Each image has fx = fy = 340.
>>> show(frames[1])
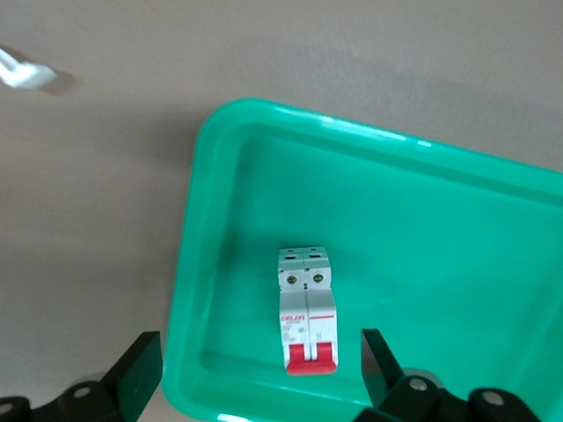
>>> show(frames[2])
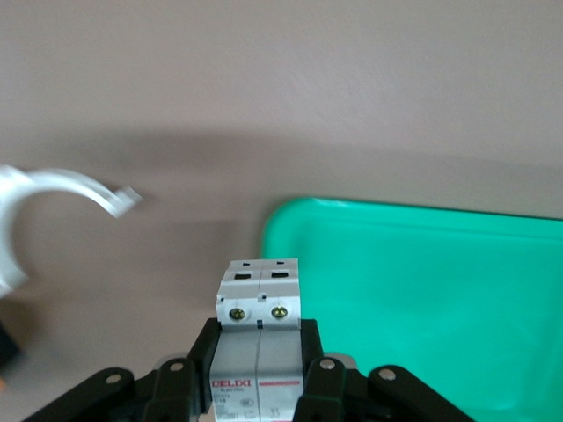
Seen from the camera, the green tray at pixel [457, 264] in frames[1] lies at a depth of 26.8 centimetres.
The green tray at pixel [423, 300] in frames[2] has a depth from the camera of 32.1 centimetres.
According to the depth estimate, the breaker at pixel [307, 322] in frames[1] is 21.3 centimetres from the camera.
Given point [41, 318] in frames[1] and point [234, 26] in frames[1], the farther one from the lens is point [41, 318] in frames[1].
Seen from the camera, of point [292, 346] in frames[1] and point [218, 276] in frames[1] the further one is point [218, 276] in frames[1].
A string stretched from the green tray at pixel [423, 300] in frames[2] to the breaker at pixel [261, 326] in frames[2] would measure 22.6 centimetres.
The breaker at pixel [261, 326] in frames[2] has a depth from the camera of 14.7 centimetres.
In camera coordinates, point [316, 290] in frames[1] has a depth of 22.8 centimetres.
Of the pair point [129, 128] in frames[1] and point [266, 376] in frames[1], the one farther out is point [266, 376] in frames[1].
